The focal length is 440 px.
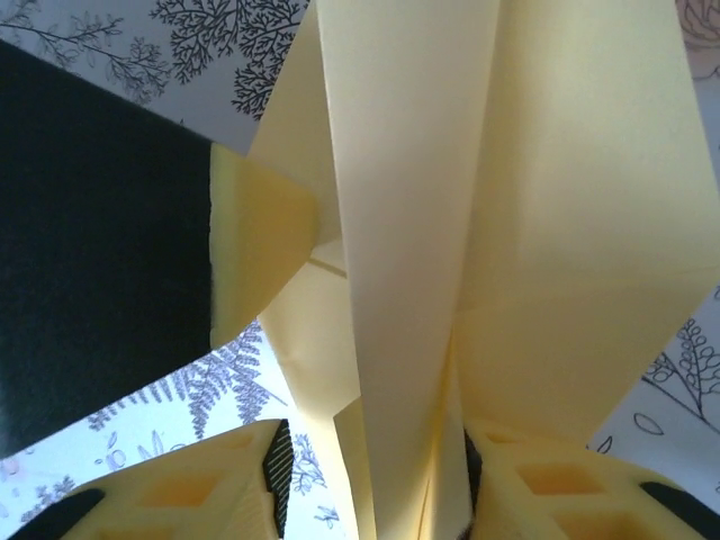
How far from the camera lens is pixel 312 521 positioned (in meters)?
0.127

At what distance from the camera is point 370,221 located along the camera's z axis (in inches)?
3.50

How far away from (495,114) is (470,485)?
75 millimetres

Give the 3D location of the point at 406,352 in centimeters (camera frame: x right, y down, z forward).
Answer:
(0.9, 1.8, 9.3)

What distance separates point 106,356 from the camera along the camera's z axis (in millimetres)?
66

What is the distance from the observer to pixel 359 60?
8.5 centimetres

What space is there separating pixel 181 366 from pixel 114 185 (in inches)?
1.23

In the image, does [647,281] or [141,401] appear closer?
[647,281]

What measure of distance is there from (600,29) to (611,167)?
0.090 feet

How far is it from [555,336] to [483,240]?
26mm

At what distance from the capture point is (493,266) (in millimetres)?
100

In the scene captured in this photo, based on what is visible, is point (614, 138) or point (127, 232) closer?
point (127, 232)

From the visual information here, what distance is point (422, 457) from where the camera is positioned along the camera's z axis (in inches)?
3.84

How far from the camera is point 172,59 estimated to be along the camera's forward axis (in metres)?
0.123

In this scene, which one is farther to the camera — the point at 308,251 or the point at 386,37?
the point at 308,251

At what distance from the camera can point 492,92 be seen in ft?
0.311

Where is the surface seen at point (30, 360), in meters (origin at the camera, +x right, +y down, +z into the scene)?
(-0.046, 0.013, 0.061)
